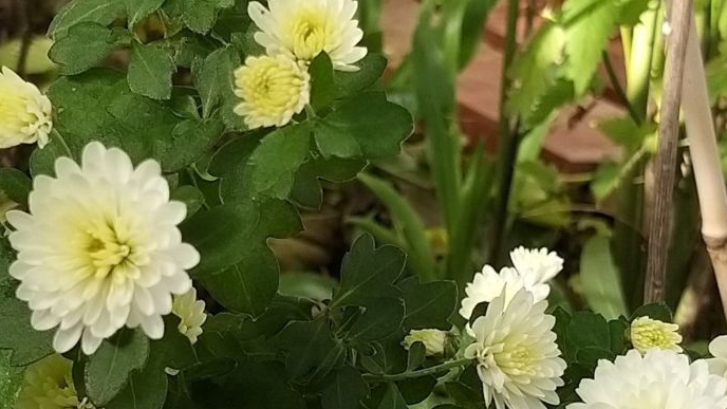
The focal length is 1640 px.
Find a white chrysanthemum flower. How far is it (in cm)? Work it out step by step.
Pixel: (99, 249)
Endpoints: (85, 351), (117, 150)
Apparent size = √((117 − 85)² + (351 − 150)²) = 204 px
Actual size ≈ 5.5 cm
Depth = focal length × actual size ÷ apparent size = 1640 × 5.5 ÷ 204 = 44.2 cm
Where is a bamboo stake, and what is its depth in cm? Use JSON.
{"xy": [679, 25], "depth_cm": 61.5}
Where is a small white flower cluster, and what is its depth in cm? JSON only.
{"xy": [516, 335], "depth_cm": 51.6}
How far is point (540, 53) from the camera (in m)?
0.795
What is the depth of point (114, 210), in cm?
43.8
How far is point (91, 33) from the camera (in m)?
0.482
